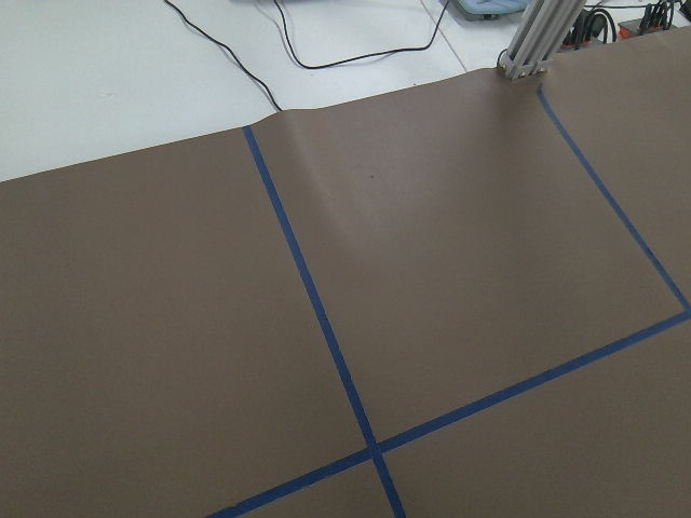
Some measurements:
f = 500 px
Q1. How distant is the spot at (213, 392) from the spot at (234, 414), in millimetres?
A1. About 30 mm, straight-line.

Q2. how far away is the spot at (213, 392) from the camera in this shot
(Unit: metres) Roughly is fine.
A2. Looks like 0.47 m.

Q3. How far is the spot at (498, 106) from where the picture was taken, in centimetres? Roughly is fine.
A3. That's 67 cm.

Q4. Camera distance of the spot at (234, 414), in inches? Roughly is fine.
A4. Maybe 18 in.

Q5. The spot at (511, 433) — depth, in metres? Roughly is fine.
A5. It's roughly 0.49 m from the lens.

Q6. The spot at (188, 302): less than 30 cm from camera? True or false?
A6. false

